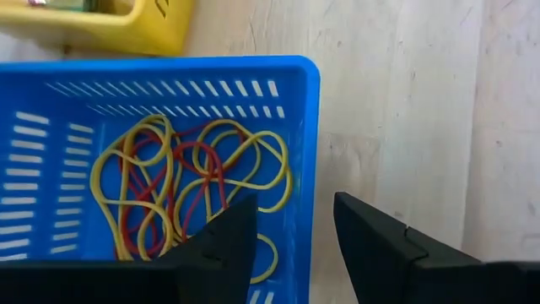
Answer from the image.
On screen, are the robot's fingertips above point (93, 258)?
Yes.
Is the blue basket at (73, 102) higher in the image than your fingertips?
Yes.
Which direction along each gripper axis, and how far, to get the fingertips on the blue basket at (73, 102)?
The TCP reaches the blue basket at (73, 102) after a tool-frame translation of 126 mm left, 30 mm up and 61 mm forward.
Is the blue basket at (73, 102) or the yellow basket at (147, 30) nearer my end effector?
The jaws are nearer to one of the blue basket at (73, 102) and the yellow basket at (147, 30), namely the yellow basket.
